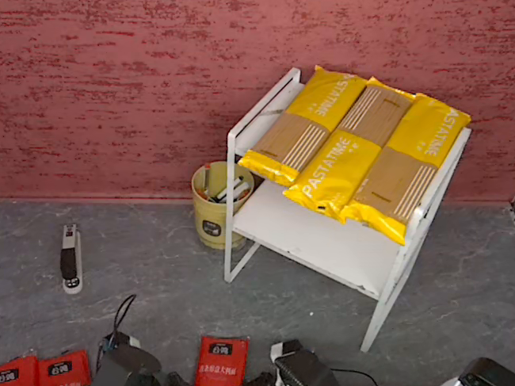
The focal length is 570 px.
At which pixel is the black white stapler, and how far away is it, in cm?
(71, 239), 111.3 cm
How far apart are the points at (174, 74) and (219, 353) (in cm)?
49.4
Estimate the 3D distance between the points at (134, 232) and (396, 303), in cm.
53.7
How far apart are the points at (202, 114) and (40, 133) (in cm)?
32.3
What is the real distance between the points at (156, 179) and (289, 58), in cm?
38.9
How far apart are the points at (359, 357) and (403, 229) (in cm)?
35.8
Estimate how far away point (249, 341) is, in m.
0.99
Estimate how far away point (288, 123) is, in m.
0.85
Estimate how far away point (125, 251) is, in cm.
115.5
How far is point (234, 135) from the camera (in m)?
0.83
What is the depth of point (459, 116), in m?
0.87
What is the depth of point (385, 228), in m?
0.72
